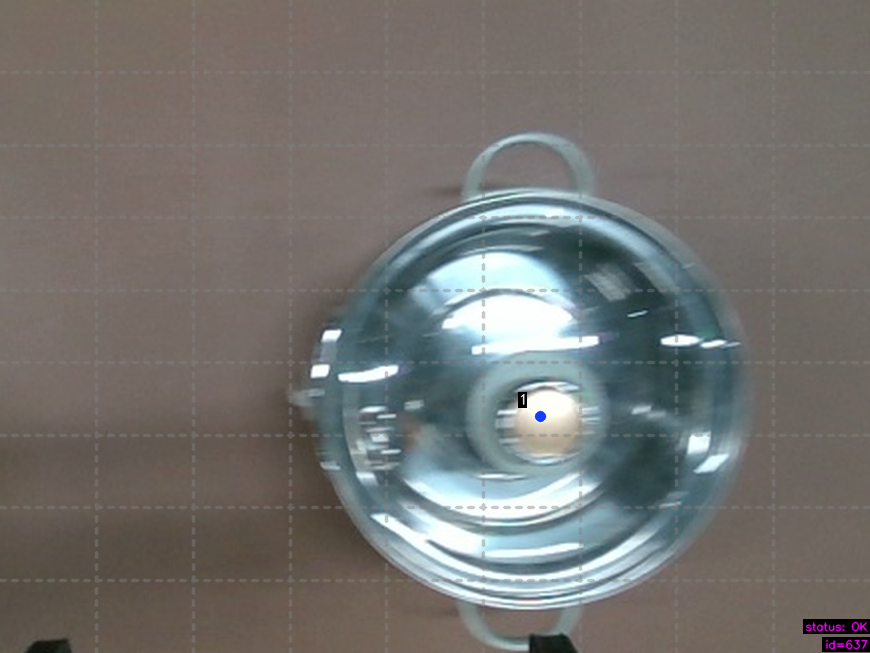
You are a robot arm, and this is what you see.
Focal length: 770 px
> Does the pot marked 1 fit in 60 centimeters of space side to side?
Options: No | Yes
Yes
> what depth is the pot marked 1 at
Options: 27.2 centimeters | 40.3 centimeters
40.3 centimeters
